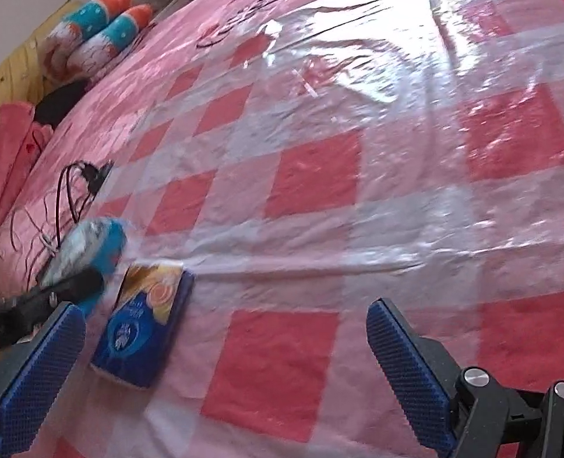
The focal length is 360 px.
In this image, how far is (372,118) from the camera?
7.96 inches

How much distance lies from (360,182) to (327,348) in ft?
0.279

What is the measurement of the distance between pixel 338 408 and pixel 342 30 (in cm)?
29.6

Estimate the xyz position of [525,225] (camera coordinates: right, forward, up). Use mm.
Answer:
(98, 119, 0)

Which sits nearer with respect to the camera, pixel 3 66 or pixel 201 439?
pixel 201 439

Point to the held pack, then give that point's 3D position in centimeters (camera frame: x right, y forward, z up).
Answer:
(91,244), at (-12.0, 20.5, -1.1)

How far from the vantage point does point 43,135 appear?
57.93 inches

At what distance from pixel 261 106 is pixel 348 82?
0.079 metres

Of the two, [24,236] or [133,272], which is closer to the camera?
[133,272]

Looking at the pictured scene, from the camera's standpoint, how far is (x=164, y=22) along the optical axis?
1.797 m

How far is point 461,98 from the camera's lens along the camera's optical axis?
17.2 cm

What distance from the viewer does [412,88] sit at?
197 mm

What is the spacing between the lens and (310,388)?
5.20 inches

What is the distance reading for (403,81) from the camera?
0.672 feet

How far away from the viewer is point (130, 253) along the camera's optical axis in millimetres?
260

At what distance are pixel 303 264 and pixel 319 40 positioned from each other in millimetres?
230

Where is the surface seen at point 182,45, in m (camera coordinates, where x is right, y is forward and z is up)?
(-0.305, 1.004, 0.587)

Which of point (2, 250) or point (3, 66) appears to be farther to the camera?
point (3, 66)
